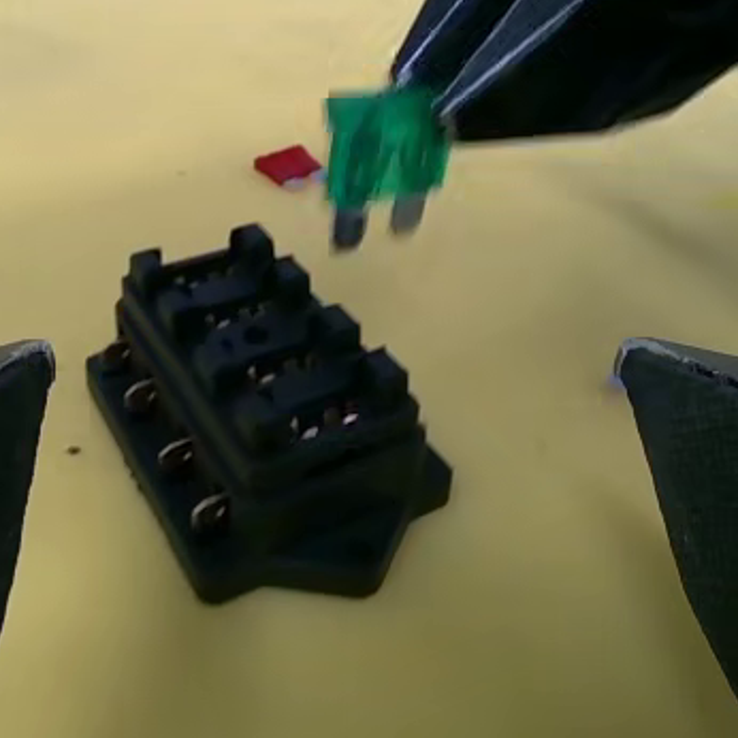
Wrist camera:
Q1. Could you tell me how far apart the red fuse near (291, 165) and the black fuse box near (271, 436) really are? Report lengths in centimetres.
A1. 14.5

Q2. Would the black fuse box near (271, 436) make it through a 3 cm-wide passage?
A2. no

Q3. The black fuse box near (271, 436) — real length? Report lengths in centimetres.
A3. 7.4

